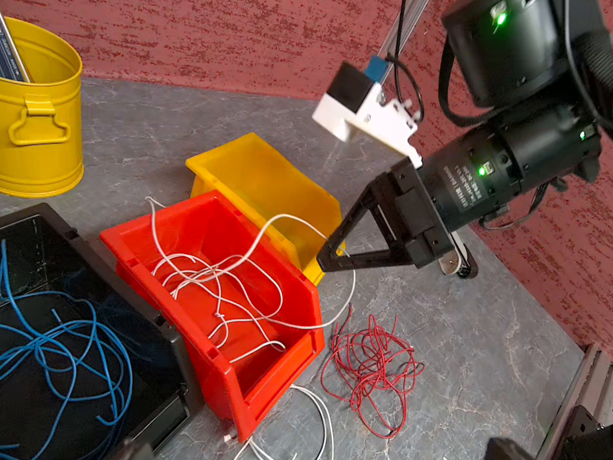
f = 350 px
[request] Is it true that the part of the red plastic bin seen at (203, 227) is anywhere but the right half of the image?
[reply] yes
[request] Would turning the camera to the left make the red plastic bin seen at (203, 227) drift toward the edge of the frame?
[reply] no
